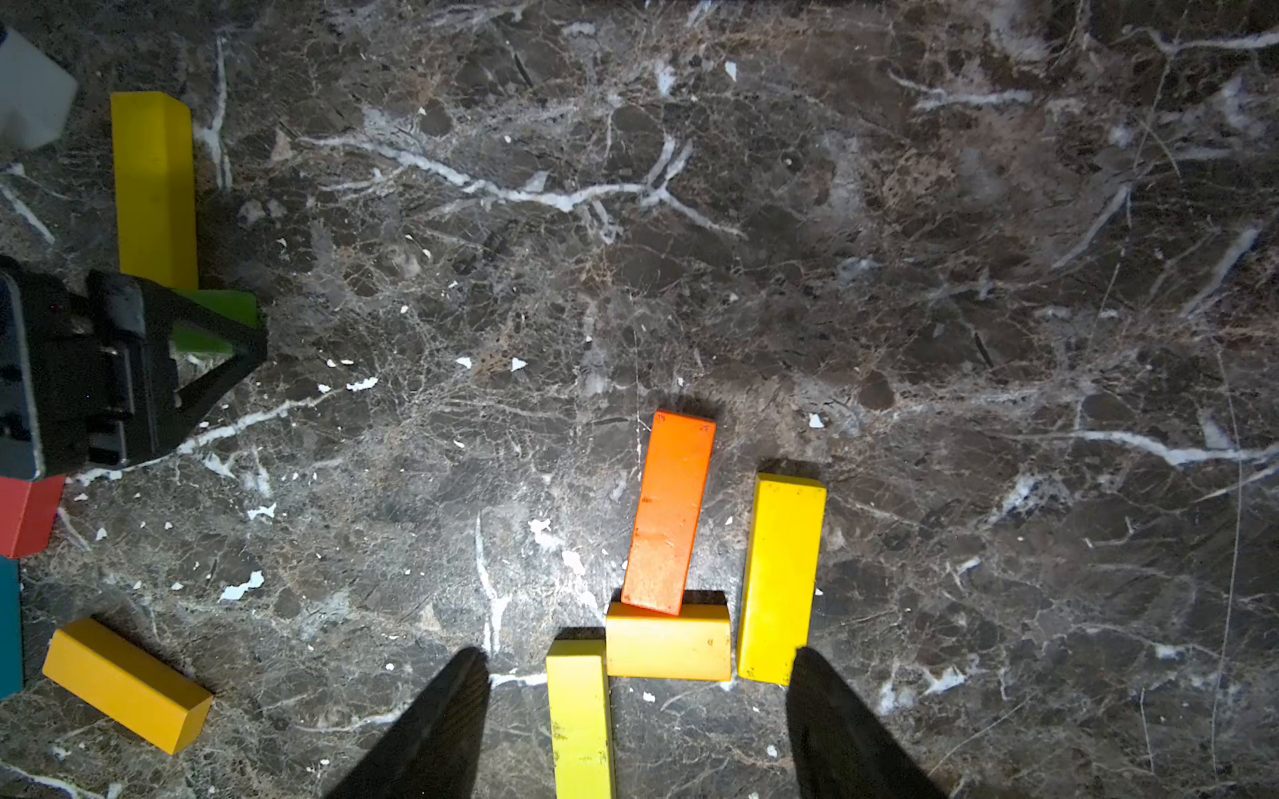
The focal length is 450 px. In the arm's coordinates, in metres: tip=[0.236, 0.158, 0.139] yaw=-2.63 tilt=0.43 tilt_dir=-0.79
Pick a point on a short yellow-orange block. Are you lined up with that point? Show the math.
Short yellow-orange block: at (668, 647)
Where the gripper would land: (665, 510)
Error right in the picture ≈ 0.003 m
Error up in the picture ≈ -0.062 m
Picture right, in the arm's axes = (cos(yaw), sin(yaw)) = (cos(-2.63), sin(-2.63)) = (-0.872, -0.490)
Picture up, in the arm's axes = (-sin(yaw), cos(yaw)) = (0.490, -0.872)
Move = error right × picture right + error up × picture up = 0.003 × (-0.872, -0.490) + (-0.062) × (0.490, -0.872) = (-0.033, 0.053) m
New position = tip + move = (0.236, 0.158) + (-0.033, 0.053) = (0.203, 0.211) m
Distance to move = √((-0.033)² + 0.053²) = 0.062 m
Lined up (within 0.02 m)? 0.062 ≥ 0.02, so no
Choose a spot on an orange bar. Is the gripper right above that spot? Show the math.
Orange bar: at (681, 439)
Where the gripper would land: (665, 510)
Error right in the picture ≈ 0.007 m
Error up in the picture ≈ 0.031 m
Picture right, in the arm's axes = (cos(yaw), sin(yaw)) = (cos(-2.63), sin(-2.63)) = (-0.872, -0.490)
Picture up, in the arm's axes = (-sin(yaw), cos(yaw)) = (0.490, -0.872)
Move = error right × picture right + error up × picture up = 0.007 × (-0.872, -0.490) + 0.031 × (0.490, -0.872) = (0.009, -0.030) m
New position = tip + move = (0.236, 0.158) + (0.009, -0.030) = (0.245, 0.128) m
Distance to move = √(0.009² + (-0.030)²) = 0.031 m
Lined up (within 0.02 m)? 0.031 ≥ 0.02, so no
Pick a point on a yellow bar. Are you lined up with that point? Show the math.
Yellow bar: at (788, 514)
Where the gripper would land: (665, 510)
Error right in the picture ≈ 0.056 m
Error up in the picture ≈ 0.000 m
Picture right, in the arm's axes = (cos(yaw), sin(yaw)) = (cos(-2.63), sin(-2.63)) = (-0.872, -0.490)
Picture up, in the arm's axes = (-sin(yaw), cos(yaw)) = (0.490, -0.872)
Move = error right × picture right + error up × picture up = 0.056 × (-0.872, -0.490) + 0.000 × (0.490, -0.872) = (-0.049, -0.027) m
New position = tip + move = (0.236, 0.158) + (-0.049, -0.027) = (0.187, 0.131) m
Distance to move = √((-0.049)² + (-0.027)²) = 0.056 m
Lined up (within 0.02 m)? 0.056 ≥ 0.02, so no
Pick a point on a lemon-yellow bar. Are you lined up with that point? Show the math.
Lemon-yellow bar: at (148, 118)
Where the gripper would land: (665, 510)
Error right in the picture ≈ -0.259 m
Error up in the picture ≈ 0.176 m
Picture right, in the arm's axes = (cos(yaw), sin(yaw)) = (cos(-2.63), sin(-2.63)) = (-0.872, -0.490)
Picture up, in the arm's axes = (-sin(yaw), cos(yaw)) = (0.490, -0.872)
Move = error right × picture right + error up × picture up = -0.259 × (-0.872, -0.490) + 0.176 × (0.490, -0.872) = (0.312, -0.027) m
New position = tip + move = (0.236, 0.158) + (0.312, -0.027) = (0.548, 0.131) m
Distance to move = √(0.312² + (-0.027)²) = 0.313 m
Lined up (within 0.02 m)? 0.313 ≥ 0.02, so no
